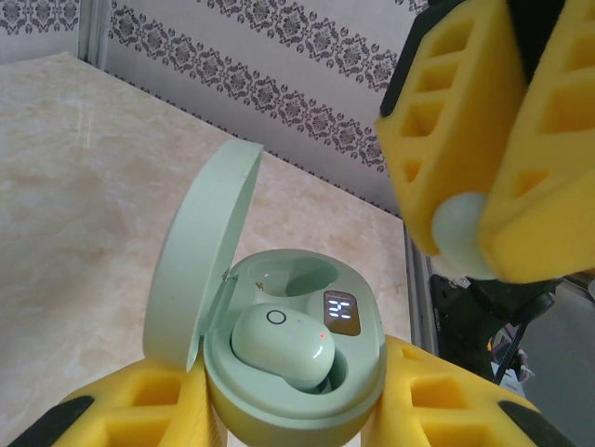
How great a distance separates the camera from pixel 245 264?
0.101m

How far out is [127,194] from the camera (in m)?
0.449

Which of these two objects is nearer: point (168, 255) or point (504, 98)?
point (168, 255)

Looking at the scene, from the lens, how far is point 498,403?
0.200ft

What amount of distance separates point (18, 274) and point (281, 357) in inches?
13.43

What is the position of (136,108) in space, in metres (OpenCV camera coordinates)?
(-0.265, -0.201, 0.620)

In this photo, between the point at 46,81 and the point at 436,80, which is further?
the point at 46,81

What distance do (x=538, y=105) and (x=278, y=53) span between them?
66.7cm

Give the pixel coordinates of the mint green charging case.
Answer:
(358, 396)

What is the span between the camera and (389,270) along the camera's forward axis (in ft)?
1.793

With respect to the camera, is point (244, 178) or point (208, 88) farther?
point (208, 88)

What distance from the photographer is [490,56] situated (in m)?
0.087

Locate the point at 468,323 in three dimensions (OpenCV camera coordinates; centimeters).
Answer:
(22.5, 12.4, 46.3)

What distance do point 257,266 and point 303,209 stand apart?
48.5 centimetres

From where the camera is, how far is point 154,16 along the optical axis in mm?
680

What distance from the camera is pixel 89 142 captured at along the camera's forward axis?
1.627 feet

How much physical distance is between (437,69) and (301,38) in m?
0.623

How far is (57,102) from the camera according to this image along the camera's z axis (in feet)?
1.762
